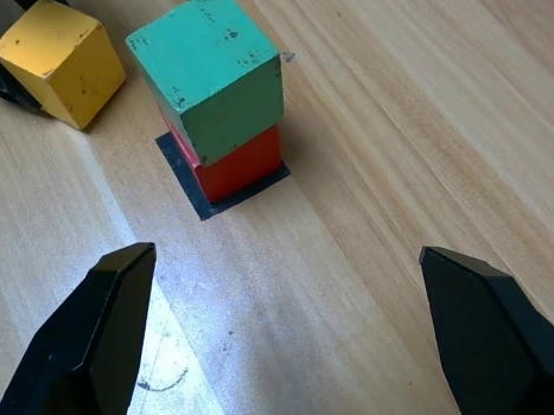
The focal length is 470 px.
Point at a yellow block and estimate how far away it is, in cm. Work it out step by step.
Position in the image: (58, 51)
Edges: (31, 93), (100, 24)
Size in the image = √((100 - 31)² + (93 - 24)²) = 98 px
Actual size ≈ 4.9 cm
Distance = focal length · actual size / size in the image = 470 · 4.9 / 98 = 23.5 cm
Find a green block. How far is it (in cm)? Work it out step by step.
Position in the image: (211, 66)
Edges: (176, 7), (253, 135)
Size in the image = √((253 - 176)² + (135 - 7)²) = 149 px
Actual size ≈ 5.5 cm
Distance = focal length · actual size / size in the image = 470 · 5.5 / 149 = 17.3 cm
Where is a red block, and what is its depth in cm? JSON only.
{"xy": [253, 160], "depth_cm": 21.2}
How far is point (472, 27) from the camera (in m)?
0.247
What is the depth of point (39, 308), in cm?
21.9
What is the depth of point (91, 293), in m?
0.095
